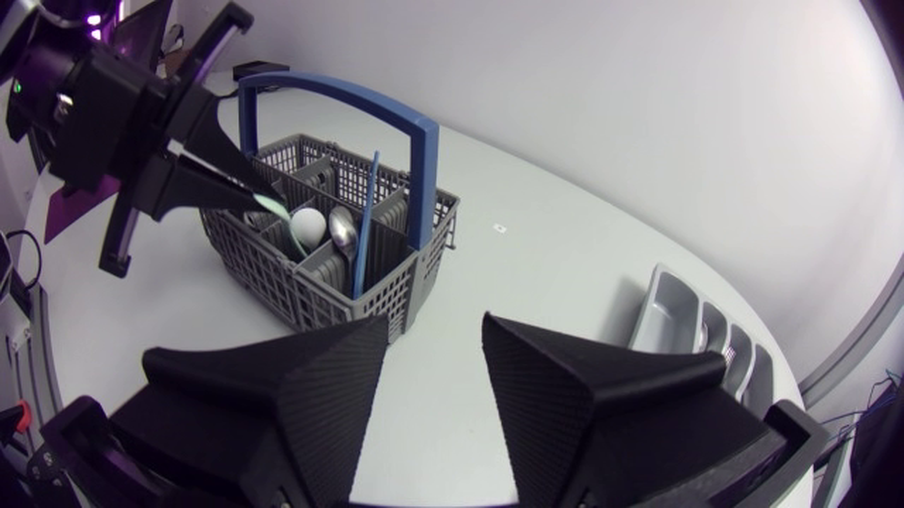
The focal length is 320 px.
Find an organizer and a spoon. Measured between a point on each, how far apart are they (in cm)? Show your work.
Organizer: pixel (315, 171), depth ≈ 32.3 cm
Spoon: pixel (343, 232), depth ≈ 23.4 cm
Difference across the image ≈ 9.1 cm
Depth difference = 32.3 − 23.4 = 8.9 cm
Distance = √(difference across the image² + depth difference²) = √(9.1² + 8.9²) = 12.7 cm
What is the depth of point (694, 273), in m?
0.47
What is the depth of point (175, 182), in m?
0.12
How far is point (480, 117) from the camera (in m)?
0.69
